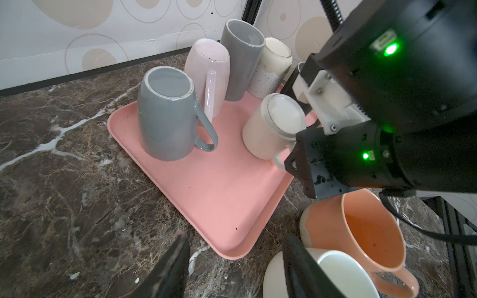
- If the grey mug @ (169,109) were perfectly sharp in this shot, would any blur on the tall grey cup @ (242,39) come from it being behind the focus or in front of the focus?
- Behind the focus.
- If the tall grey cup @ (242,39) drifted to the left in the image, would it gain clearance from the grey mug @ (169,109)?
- No.
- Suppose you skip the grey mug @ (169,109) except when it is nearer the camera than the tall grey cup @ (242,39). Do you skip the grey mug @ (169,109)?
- No.
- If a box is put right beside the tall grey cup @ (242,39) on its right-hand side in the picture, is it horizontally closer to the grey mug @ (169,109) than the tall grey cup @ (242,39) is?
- No.
